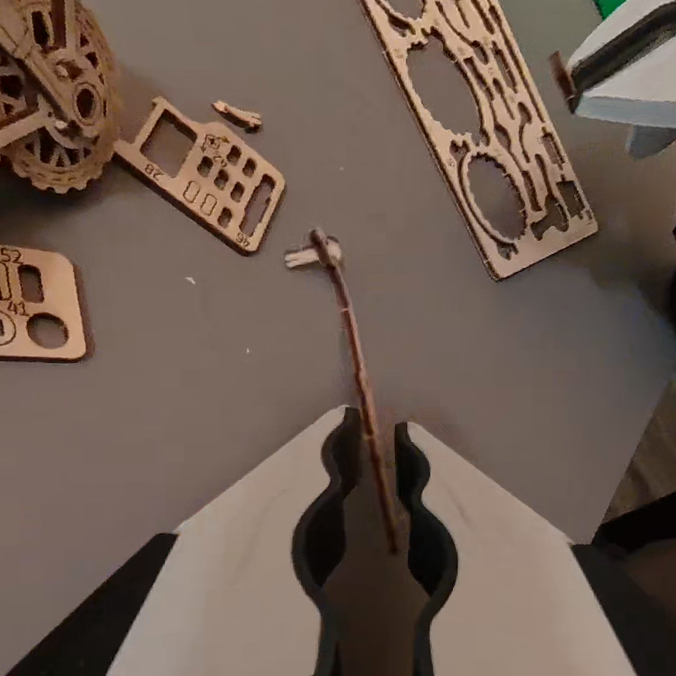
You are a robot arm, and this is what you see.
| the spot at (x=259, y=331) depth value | 161 millimetres |
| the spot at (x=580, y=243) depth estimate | 281 millimetres |
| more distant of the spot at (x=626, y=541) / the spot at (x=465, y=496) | the spot at (x=626, y=541) |
